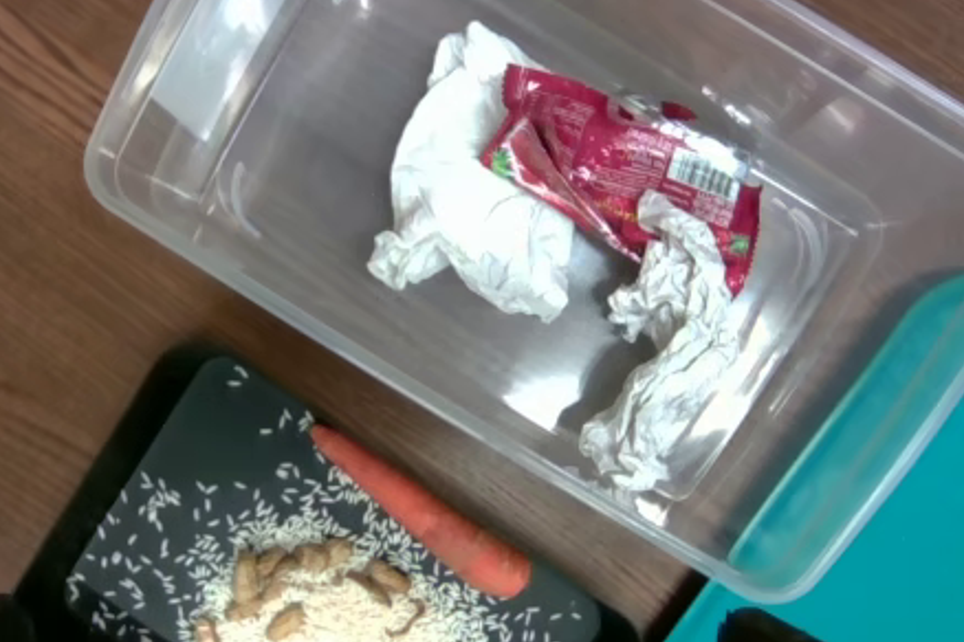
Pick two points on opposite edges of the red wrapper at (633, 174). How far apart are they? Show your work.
Physical size ≈ 12.3 cm
Endpoints: (500, 129), (758, 217)
Apparent size = √((758 - 500)² + (217 - 129)²) = 273 px
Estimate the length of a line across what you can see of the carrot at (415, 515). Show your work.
Physical size ≈ 11.9 cm
Endpoints: (322, 452), (524, 588)
Apparent size = √((524 - 322)² + (588 - 452)²) = 244 px
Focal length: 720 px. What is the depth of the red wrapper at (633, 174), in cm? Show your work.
Depth = focal length · physical size / apparent size = 720 · 12.3 / 273 = 32.4 cm
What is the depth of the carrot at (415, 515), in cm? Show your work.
Depth = focal length · physical size / apparent size = 720 · 11.9 / 244 = 35.1 cm
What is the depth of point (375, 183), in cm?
35.9
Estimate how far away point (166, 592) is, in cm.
38.1
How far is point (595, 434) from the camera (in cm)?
32.1
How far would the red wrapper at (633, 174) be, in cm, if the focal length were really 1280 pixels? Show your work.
Depth = focal length · physical size / apparent size = 1280 · 12.3 / 273 = 57.7 cm
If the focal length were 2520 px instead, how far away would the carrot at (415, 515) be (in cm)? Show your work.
Depth = focal length · physical size / apparent size = 2520 · 11.9 / 244 = 122.9 cm
